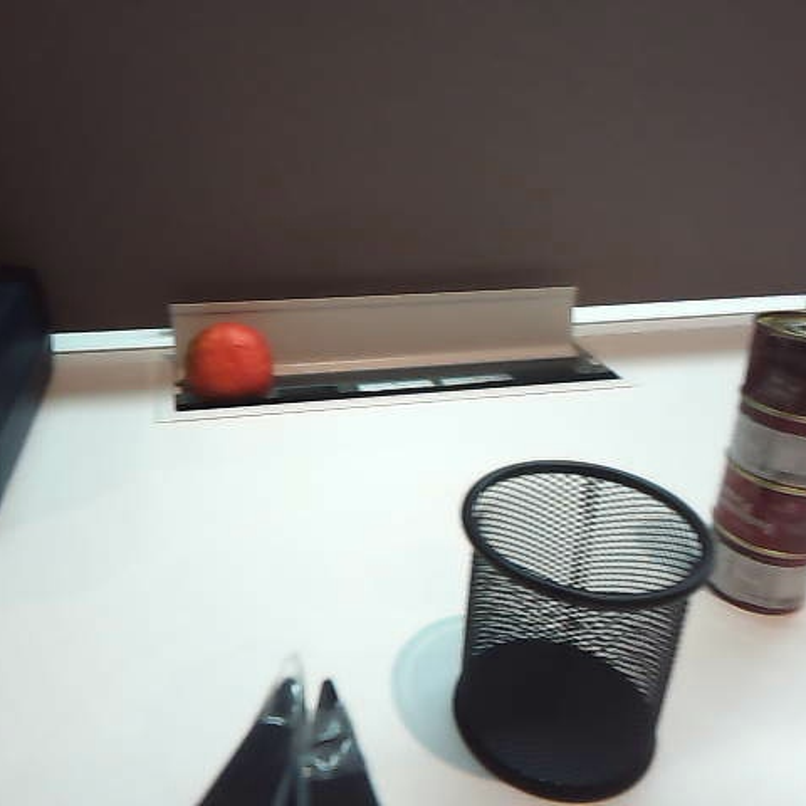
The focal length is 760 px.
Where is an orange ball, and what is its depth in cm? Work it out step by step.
Pixel: (232, 358)
Edge pixels: (185, 361), (272, 361)
Span in the image = 272 − 185 = 87 px
Real span ≈ 6.8 cm
Distance from the camera = focal length × real span / span in the image = 760 × 6.8 / 87 = 59.4 cm
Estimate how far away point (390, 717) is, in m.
0.317
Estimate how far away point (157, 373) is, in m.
0.646
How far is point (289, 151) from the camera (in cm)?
63.5
